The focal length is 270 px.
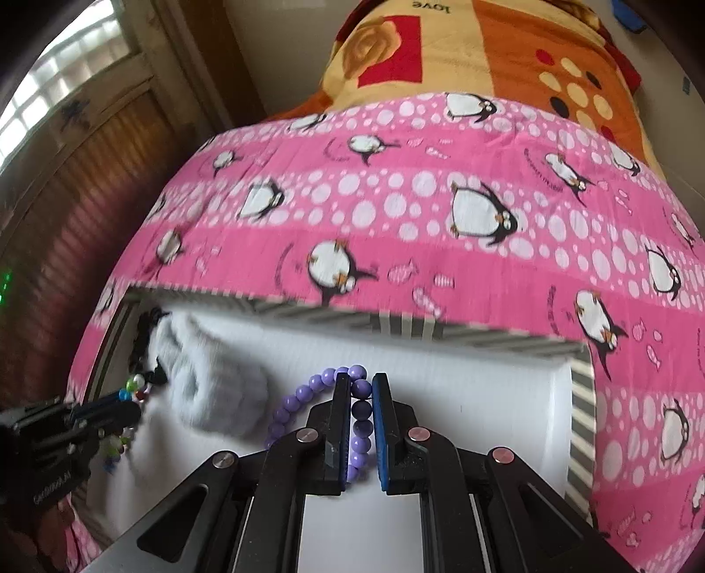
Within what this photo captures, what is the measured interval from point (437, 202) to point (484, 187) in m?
0.042

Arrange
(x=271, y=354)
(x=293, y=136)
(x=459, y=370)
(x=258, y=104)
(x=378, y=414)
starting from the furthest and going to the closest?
(x=258, y=104) > (x=293, y=136) > (x=271, y=354) > (x=459, y=370) > (x=378, y=414)

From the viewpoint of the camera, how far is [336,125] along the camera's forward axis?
0.251 meters

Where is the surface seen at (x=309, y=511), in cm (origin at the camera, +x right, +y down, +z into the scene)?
(-2.4, 10.4, 11.4)

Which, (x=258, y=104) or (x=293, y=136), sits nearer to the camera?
(x=293, y=136)

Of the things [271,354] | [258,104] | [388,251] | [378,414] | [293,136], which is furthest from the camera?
[258,104]

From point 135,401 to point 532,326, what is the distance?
27.2 cm

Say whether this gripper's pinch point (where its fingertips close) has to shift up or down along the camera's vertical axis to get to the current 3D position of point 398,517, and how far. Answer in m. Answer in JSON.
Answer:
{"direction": "down", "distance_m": 0.065}

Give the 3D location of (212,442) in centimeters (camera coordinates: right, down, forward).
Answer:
(-8.9, 8.1, 13.9)

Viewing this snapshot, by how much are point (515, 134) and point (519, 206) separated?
9.1cm

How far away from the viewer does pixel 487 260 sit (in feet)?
0.540

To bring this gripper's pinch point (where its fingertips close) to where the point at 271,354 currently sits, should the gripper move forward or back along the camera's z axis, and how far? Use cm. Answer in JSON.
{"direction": "forward", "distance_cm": 3.0}

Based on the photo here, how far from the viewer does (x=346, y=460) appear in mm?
72

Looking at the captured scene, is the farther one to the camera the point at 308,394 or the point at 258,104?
the point at 258,104

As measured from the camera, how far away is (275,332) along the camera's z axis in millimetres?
164

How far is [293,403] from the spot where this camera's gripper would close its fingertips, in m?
0.037

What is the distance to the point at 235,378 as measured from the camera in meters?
0.120

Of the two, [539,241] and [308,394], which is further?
[539,241]

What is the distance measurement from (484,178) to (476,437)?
0.186 meters

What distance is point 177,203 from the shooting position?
0.842ft

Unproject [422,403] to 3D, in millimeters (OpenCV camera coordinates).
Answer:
(35, 46, 131)

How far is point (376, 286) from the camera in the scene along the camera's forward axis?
0.567 feet

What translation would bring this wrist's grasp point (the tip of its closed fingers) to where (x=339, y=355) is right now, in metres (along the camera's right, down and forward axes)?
(-0.010, -0.012, 0.022)

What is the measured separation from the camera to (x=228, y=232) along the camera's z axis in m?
0.224

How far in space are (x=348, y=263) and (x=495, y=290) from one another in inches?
3.92

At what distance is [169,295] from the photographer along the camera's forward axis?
6.78 inches

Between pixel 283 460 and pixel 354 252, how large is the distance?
0.148 metres
